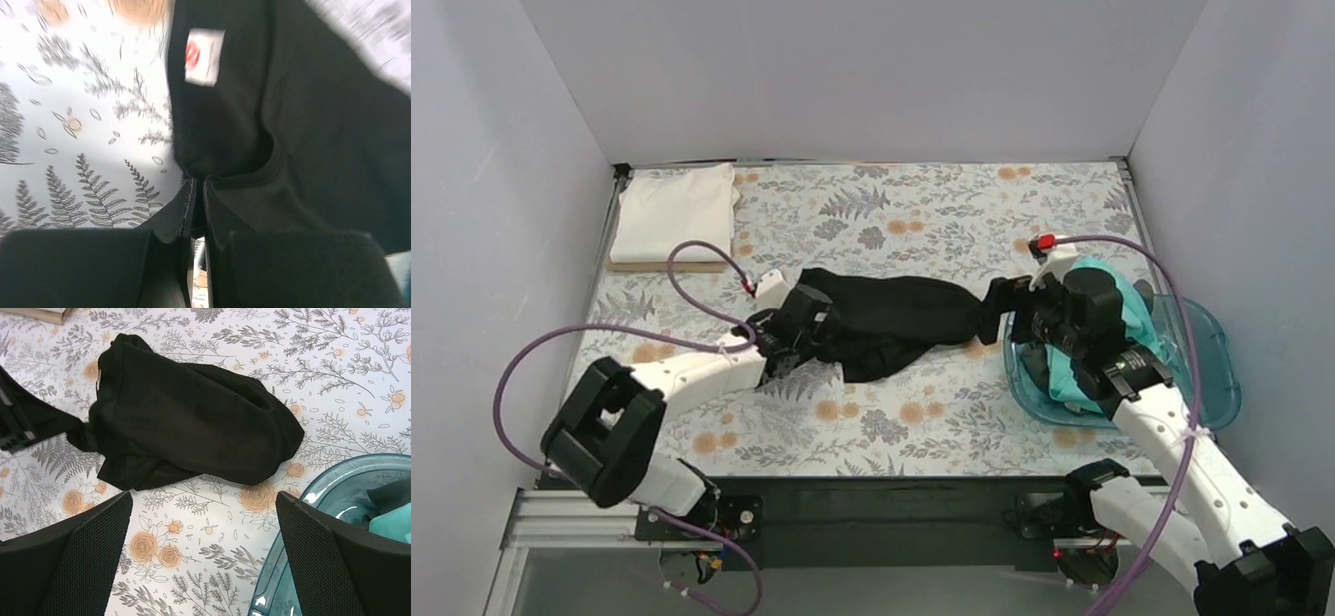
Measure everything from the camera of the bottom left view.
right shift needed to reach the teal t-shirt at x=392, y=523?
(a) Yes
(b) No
a
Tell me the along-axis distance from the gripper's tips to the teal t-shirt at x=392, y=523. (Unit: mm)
6 millimeters
